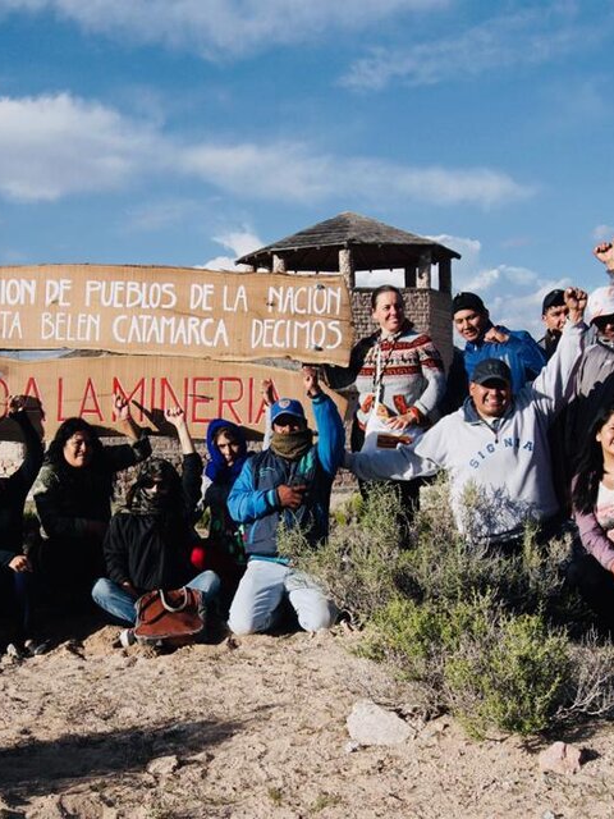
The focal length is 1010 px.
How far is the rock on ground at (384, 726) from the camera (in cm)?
404.7
